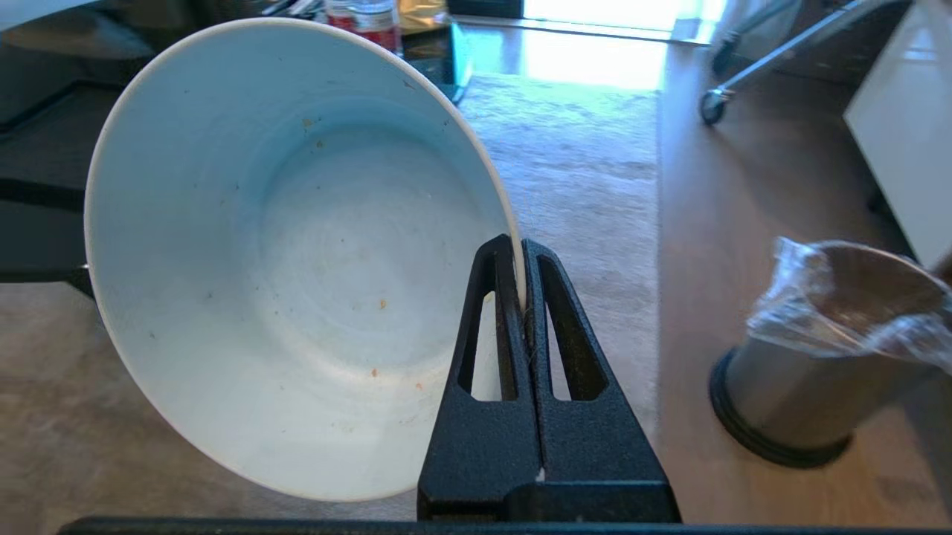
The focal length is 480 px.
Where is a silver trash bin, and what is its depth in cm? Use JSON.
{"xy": [848, 342], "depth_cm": 55.8}
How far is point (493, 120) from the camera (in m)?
1.497
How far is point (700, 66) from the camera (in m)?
1.726
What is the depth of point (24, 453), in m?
0.808
